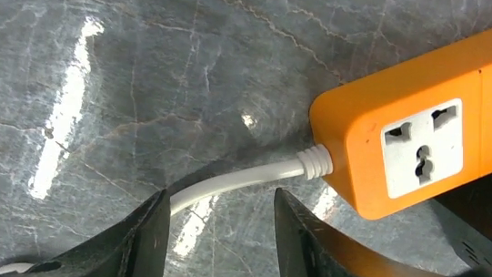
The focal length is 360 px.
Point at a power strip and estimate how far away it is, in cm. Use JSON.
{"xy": [414, 130], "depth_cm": 13.1}
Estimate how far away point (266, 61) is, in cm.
14.2
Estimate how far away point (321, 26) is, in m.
0.140
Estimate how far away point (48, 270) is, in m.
0.068
